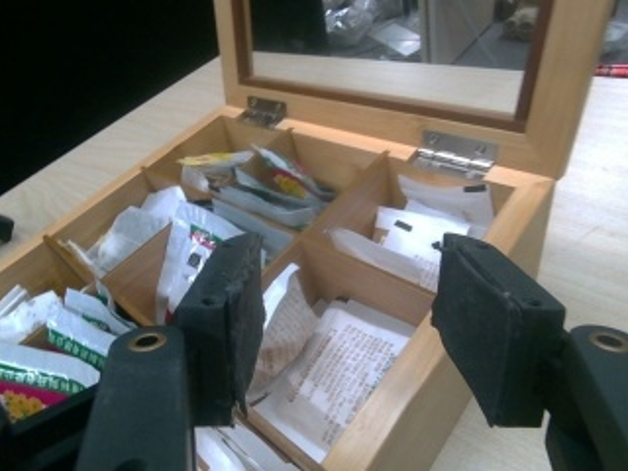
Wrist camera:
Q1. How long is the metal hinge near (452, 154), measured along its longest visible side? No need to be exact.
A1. around 4 centimeters

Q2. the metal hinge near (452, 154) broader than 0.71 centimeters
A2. yep

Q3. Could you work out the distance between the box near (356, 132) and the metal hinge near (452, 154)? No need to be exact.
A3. around 6 centimeters

